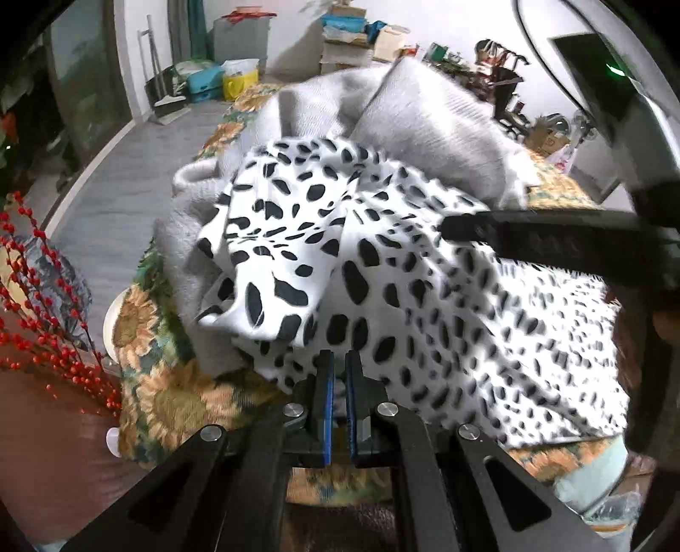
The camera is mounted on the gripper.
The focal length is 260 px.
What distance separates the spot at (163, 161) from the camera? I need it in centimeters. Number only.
124.0

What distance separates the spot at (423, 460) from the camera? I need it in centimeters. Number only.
5.5

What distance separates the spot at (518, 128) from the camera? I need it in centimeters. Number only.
163.5

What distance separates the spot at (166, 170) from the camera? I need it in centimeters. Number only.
120.4

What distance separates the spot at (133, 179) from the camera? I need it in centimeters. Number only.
114.5

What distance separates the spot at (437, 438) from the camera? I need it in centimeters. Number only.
6.8

